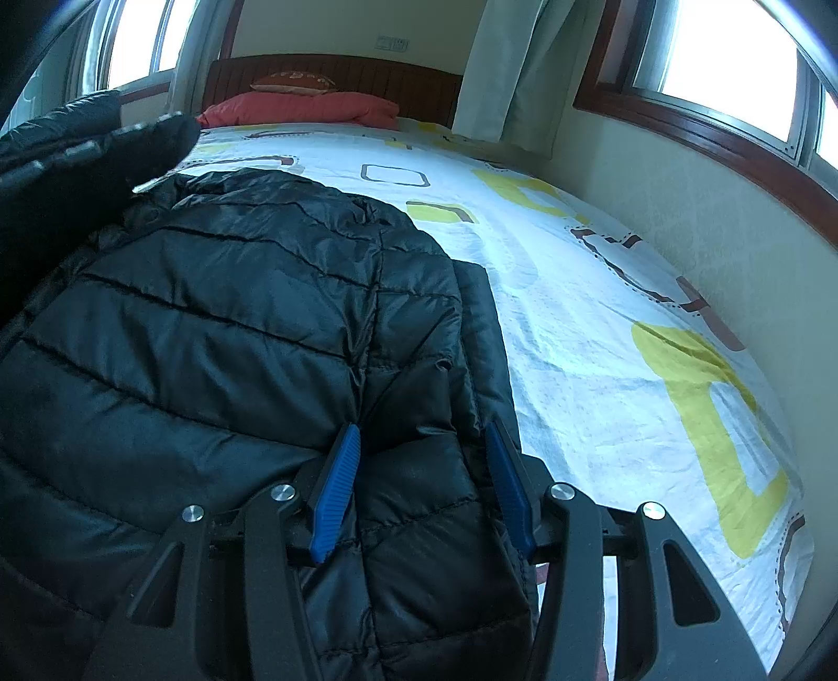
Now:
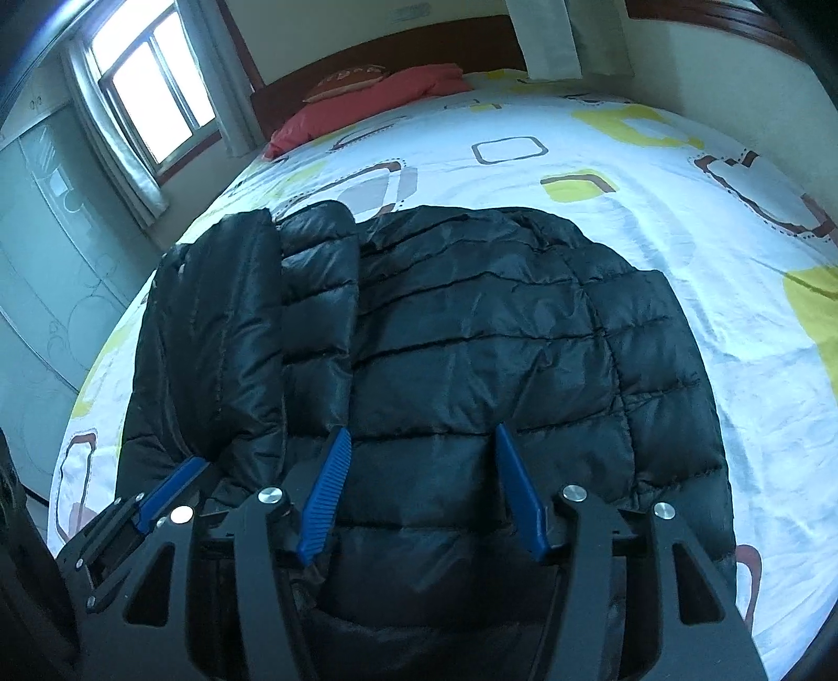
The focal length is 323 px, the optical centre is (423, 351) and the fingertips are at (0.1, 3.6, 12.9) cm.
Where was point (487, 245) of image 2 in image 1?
[312, 196]
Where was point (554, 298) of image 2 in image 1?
[344, 248]
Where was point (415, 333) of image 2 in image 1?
[204, 225]
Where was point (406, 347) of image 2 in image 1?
[192, 230]
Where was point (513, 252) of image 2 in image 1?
[330, 204]
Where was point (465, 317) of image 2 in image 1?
[255, 224]
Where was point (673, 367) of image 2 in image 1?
[437, 337]
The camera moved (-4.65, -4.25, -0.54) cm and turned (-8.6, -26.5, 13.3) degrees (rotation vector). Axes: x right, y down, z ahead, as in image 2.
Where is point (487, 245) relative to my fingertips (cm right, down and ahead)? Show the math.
Same point in image 1: (312, 196)
Lens distortion: too large to triangulate
Depth ≈ 17.1 cm
Right of the camera ≈ 3.6 cm
Down from the camera ≈ -5.9 cm
Offset = (right, down, depth) − fingertips = (3.6, -5.9, 17.1) − (0.1, 3.6, 12.9) = (3.5, -9.5, 4.2) cm
Between the fingers? no
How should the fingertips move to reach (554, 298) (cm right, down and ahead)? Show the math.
Same point in image 1: (344, 248)
Lens distortion: small
With the camera's turn undone = (344, 248) rotated by (8.6, 26.5, -13.3) degrees = (466, 199)
Disparity in y = 199 − 298 = -99 px
Pixels from centre = 199 − 351 = -152 px
Depth = (focal length × move down − pixels from centre × move ahead) / disparity = (323 × (-4.25) − (-152) × (-0.54)) / (-99) = (-1372.75 − 82.08) / (-99) = -1454.83 / (-99) = 14.7 cm
Right of the camera ≈ 6.3 cm
Down from the camera ≈ -2.6 cm
Offset = (right, down, depth) − fingertips = (6.3, -2.6, 14.7) − (0.1, 3.6, 12.9) = (6.2, -6.2, 1.8) cm
Between the fingers? no
